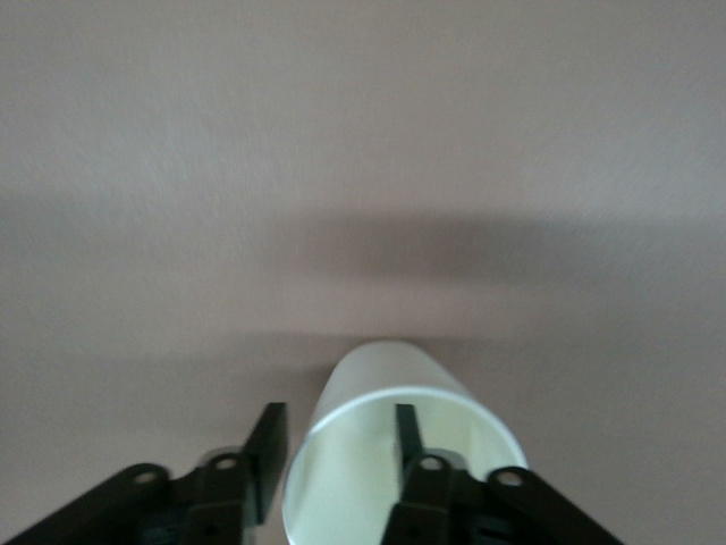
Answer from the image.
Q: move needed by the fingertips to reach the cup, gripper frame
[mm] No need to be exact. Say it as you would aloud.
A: Right: one millimetre, down: twenty-three millimetres, forward: six millimetres
